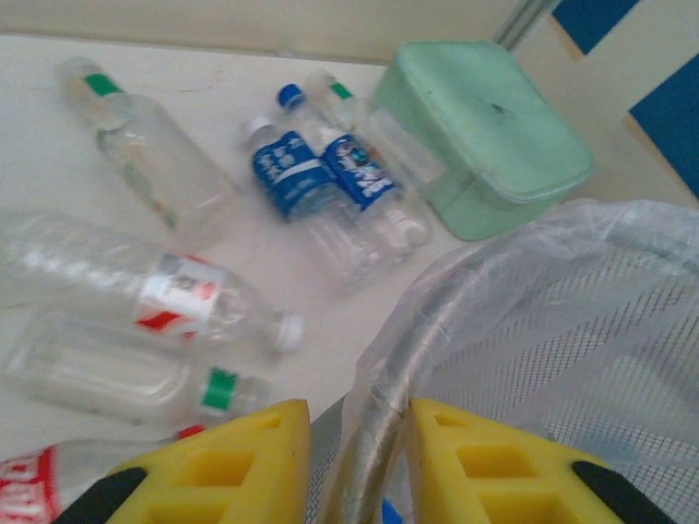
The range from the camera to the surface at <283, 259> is 41.9 cm.
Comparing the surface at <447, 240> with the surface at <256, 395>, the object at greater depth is the surface at <447, 240>.
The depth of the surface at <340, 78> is 59.1 cm.
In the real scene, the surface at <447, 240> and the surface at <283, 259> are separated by 21.1 cm, point to point.
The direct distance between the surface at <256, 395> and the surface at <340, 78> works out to 45.4 cm.
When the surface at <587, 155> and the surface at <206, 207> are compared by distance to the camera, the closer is the surface at <206, 207>.
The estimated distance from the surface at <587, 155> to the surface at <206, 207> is 50.1 cm.
